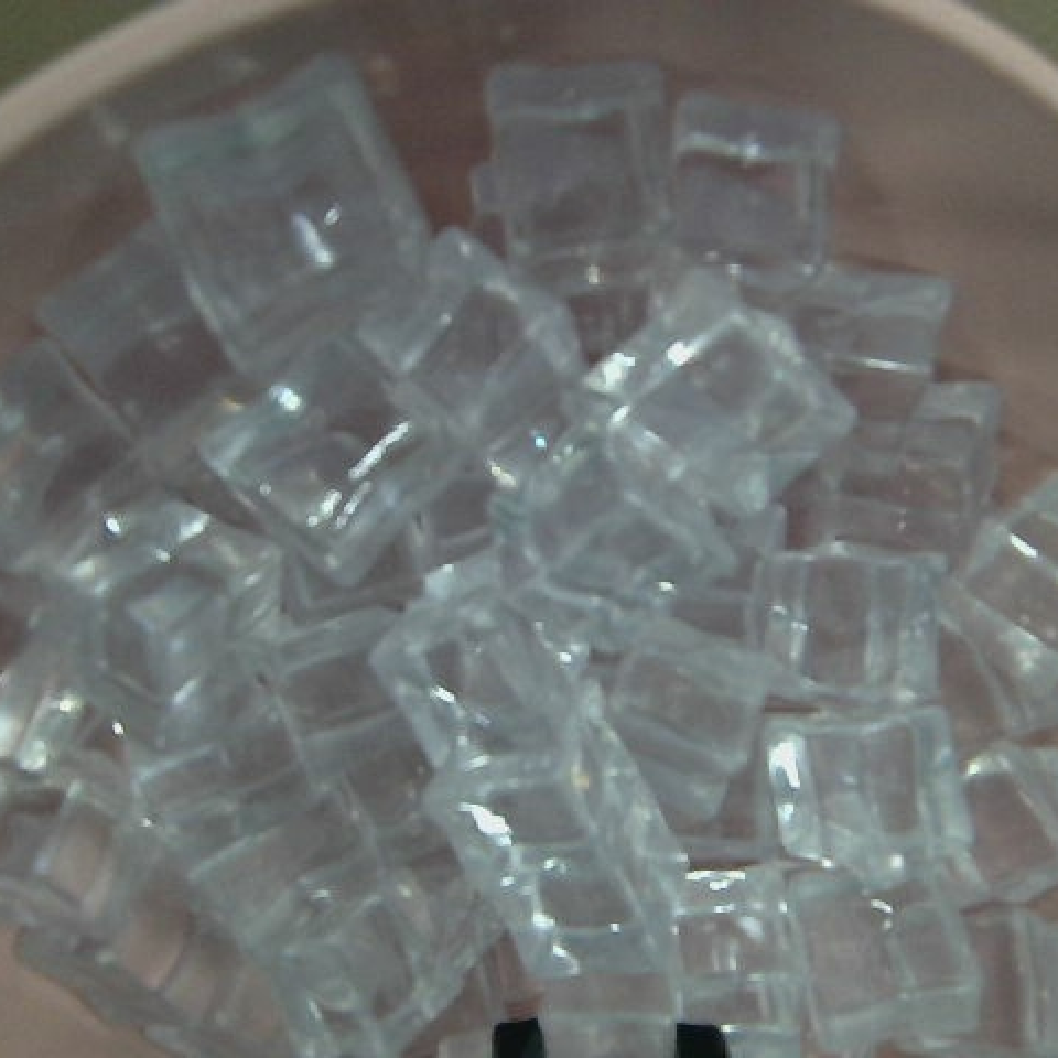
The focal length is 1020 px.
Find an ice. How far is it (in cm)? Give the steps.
Location: (750, 164)
Edges: (742, 274), (759, 105)
Size in the image = sqrt((759 - 742)^2 + (274 - 105)^2) = 170 px
Real size ≈ 2.4 cm
Depth = focal length * real size / size in the image = 1020 * 2.4 / 170 = 14.4 cm
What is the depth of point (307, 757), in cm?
15.2
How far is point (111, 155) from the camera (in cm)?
12.9
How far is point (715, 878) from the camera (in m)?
0.163
